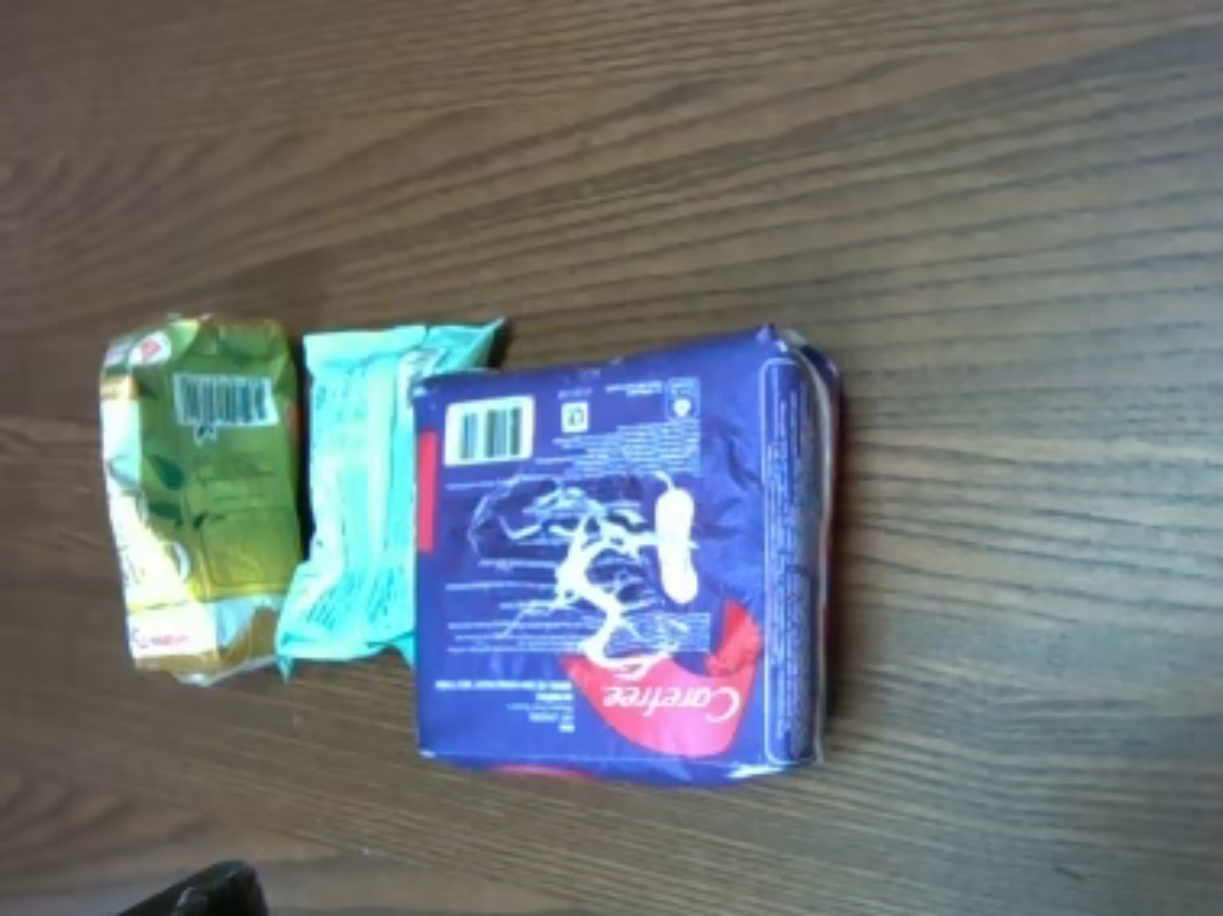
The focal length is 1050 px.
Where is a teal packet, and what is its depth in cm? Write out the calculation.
Location: (346, 614)
Opposite edges: (373, 651), (403, 327)
Span in pixels = √((403 − 373)² + (651 − 327)²) = 325 px
Physical span ≈ 11.8 cm
Depth = focal length × physical span / span in pixels = 1050 × 11.8 / 325 = 38.1 cm
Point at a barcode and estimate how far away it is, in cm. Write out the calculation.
Location: (224, 401)
Opposite edges: (179, 401), (272, 401)
Span in pixels = 272 − 179 = 93 px
Physical span ≈ 3.0 cm
Depth = focal length × physical span / span in pixels = 1050 × 3.0 / 93 = 33.9 cm
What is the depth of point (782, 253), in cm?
34.3
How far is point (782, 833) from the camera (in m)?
0.33
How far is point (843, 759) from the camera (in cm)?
32.3
